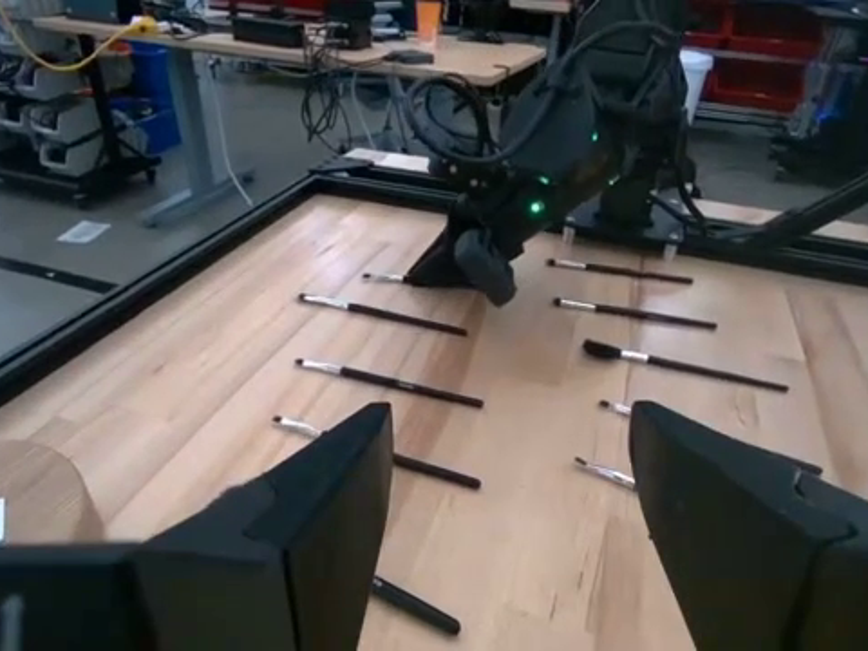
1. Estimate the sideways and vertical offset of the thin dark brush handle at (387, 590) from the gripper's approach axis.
left by 5 centimetres, down by 16 centimetres
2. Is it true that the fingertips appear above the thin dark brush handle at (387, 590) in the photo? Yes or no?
yes
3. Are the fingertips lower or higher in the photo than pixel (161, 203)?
lower
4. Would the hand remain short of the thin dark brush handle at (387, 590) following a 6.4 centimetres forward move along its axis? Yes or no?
yes
